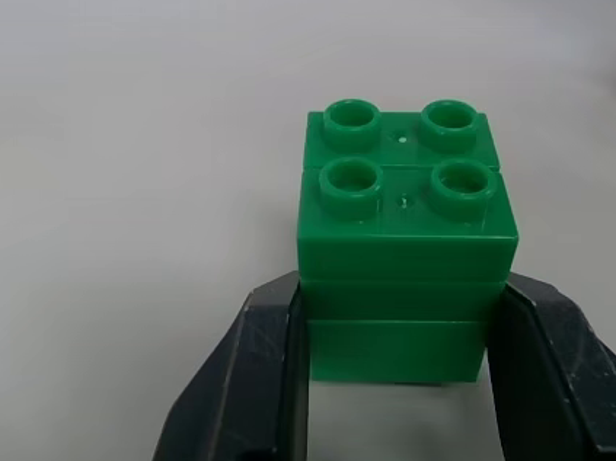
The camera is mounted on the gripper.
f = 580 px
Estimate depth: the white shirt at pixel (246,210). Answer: Not in frame
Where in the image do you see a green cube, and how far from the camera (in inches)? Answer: (405,237), 3.2 inches
